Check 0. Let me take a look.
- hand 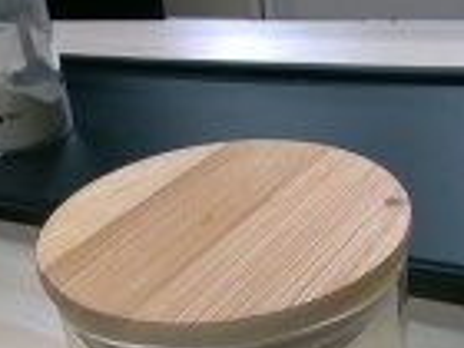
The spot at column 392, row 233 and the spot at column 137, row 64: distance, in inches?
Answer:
16.7 in
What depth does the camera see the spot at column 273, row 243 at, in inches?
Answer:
4.9 in
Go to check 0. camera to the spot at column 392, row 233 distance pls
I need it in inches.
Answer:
4.8 in
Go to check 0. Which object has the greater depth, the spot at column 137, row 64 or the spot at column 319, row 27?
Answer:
the spot at column 319, row 27
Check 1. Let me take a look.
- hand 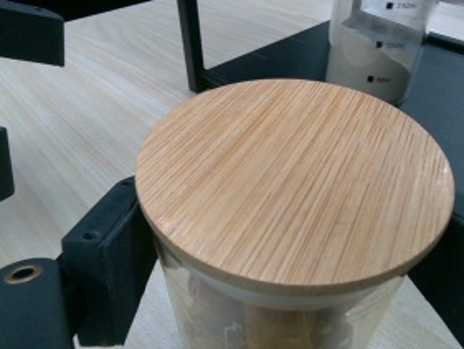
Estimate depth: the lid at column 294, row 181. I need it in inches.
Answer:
2.8 in
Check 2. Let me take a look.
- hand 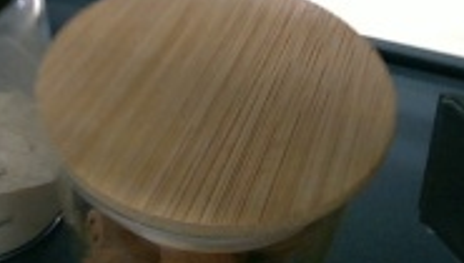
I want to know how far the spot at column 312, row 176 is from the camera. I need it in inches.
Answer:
4.8 in
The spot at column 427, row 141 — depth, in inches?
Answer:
10.1 in
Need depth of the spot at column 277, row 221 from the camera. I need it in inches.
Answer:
4.5 in
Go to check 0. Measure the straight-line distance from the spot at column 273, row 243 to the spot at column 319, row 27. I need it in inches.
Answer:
20.2 in
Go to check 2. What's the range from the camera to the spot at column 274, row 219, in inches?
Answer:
4.5 in
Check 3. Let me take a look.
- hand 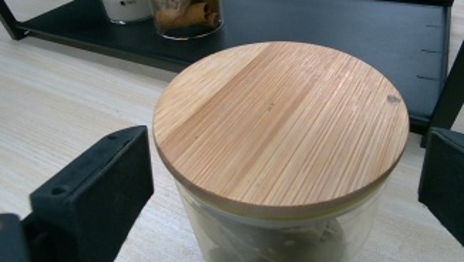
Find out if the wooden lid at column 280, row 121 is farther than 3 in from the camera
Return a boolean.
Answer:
true
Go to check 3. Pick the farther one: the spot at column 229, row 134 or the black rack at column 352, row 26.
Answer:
the black rack at column 352, row 26
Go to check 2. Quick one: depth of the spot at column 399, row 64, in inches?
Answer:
11.4 in
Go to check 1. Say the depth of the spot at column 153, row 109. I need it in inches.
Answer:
11.2 in
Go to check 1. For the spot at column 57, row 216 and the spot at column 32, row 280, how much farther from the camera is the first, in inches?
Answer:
5.6 in
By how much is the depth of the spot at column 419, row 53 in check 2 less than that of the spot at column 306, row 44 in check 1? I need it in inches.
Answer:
2.4 in
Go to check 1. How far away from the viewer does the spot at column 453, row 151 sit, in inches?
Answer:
8.8 in
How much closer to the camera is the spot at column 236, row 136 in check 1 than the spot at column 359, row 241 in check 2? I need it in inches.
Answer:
5.4 in
